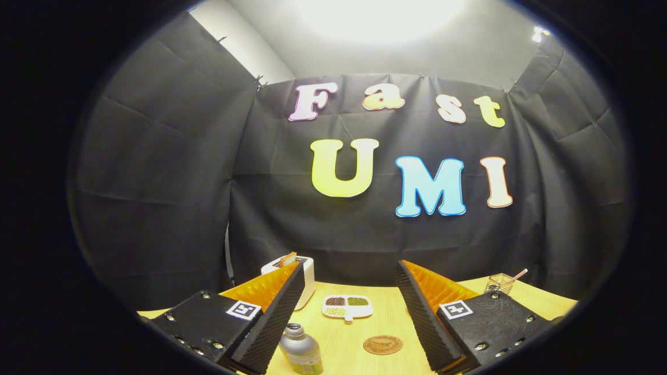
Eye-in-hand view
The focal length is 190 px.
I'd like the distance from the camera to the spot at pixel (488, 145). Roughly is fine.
728 millimeters
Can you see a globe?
no
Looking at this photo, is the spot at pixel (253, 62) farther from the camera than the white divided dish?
yes
